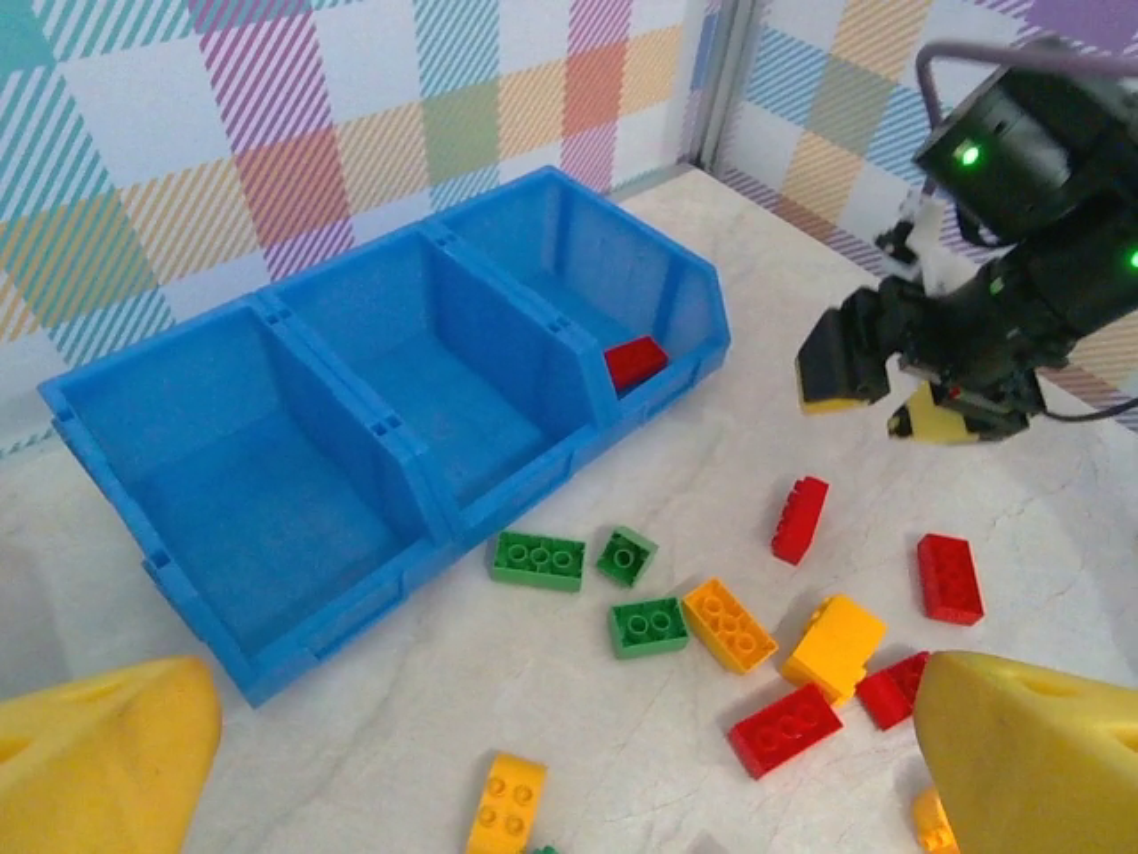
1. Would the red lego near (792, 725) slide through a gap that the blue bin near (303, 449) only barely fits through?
Yes.
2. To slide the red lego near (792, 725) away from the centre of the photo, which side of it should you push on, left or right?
Left.
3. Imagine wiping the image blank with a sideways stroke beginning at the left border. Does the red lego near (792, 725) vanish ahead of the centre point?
No.
